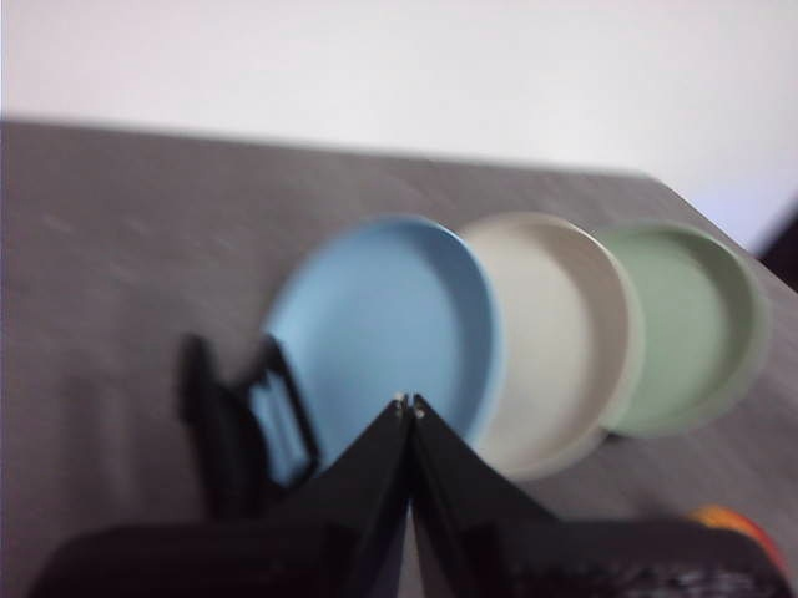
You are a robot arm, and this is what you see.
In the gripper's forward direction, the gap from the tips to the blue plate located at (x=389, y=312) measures 9.8 in.
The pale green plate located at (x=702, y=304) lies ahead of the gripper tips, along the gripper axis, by 13.5 in.
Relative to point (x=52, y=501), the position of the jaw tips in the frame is higher.
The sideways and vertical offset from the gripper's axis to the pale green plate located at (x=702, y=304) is 10.0 in right and 4.1 in down.
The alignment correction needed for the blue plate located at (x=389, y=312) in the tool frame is 0.5 in left and 2.9 in down.
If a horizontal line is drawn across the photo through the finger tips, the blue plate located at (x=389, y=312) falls above it.
